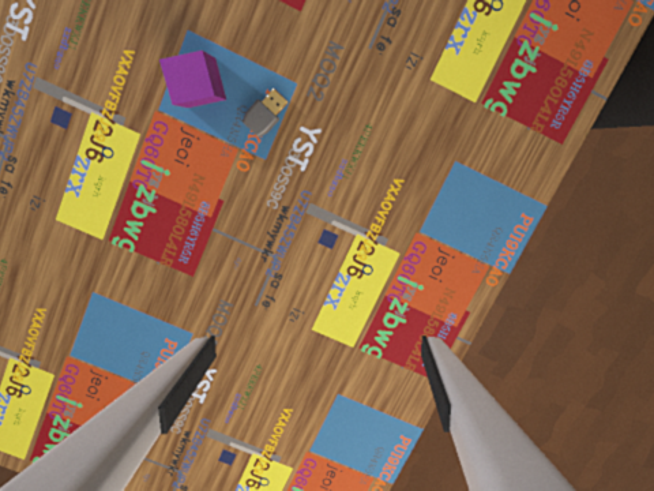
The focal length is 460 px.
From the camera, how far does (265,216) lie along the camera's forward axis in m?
0.327

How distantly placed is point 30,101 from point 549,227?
1.049 meters

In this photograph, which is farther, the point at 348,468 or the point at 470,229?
the point at 348,468

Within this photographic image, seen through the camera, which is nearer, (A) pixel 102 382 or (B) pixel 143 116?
(B) pixel 143 116

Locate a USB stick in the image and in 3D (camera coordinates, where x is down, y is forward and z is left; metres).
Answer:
(265, 113), at (-0.085, 0.304, 0.040)

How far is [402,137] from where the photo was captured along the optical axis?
30.8 cm

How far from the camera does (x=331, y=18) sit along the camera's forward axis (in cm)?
29.5

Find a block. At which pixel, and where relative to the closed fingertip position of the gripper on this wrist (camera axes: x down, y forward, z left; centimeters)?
(192, 79), offset (-12.7, 15.5, 7.8)

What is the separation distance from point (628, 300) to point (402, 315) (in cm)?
103.9

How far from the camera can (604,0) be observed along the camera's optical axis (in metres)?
0.280

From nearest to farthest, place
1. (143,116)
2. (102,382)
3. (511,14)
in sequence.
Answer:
(511,14)
(143,116)
(102,382)

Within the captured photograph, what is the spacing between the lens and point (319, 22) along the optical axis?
29.7 cm

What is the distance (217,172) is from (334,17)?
0.127m

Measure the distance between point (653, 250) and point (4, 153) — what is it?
1255mm

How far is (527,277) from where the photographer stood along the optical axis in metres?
1.103

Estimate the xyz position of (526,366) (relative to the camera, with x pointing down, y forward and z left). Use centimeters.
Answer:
(31.2, 115.4, -51.6)

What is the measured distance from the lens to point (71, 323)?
13.96 inches

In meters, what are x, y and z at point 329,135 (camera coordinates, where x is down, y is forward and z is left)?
(-0.074, 0.311, -0.002)

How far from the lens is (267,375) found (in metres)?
0.353
